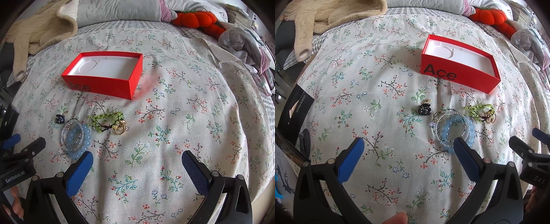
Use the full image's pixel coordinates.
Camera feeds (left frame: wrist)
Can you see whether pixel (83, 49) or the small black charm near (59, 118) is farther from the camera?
The more distant is pixel (83, 49).
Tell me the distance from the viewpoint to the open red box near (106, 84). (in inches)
That's 7.4in.
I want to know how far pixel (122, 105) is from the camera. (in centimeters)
Somewhere near 20.9cm.
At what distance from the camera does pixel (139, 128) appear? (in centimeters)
Depth: 19.2cm.
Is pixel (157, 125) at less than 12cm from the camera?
no
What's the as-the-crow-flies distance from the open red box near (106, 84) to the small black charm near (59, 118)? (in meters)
Roughly 0.132m.
